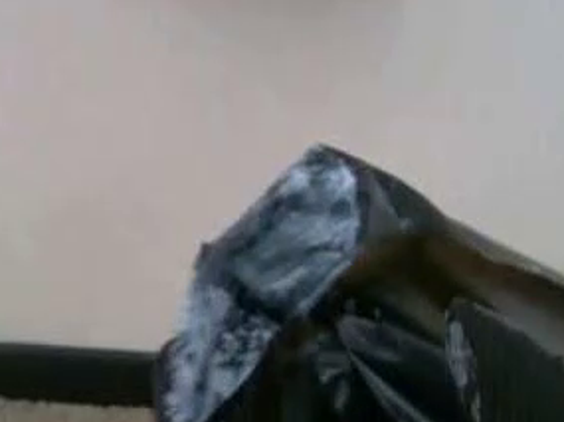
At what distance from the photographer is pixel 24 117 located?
1.669 feet

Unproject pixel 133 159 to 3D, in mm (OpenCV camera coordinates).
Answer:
(-130, -34, 557)

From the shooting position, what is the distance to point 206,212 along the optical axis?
1.978 feet

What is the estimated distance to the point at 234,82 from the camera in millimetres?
567

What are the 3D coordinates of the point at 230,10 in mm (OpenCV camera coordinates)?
(-44, -121, 545)

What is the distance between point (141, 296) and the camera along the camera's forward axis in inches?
24.00

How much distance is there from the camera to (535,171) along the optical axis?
0.72m

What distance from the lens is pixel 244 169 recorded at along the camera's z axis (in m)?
0.60

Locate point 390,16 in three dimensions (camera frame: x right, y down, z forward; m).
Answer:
(0.088, -0.122, 0.601)

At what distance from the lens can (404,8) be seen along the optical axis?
0.60 m

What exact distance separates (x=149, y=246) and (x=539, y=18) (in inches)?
14.99

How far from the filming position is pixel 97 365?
0.62 metres

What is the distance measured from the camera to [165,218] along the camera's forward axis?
0.59 metres

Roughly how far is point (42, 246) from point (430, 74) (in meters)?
0.37

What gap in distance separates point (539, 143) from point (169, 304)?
0.38 meters

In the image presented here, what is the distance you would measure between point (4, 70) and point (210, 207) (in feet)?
0.68
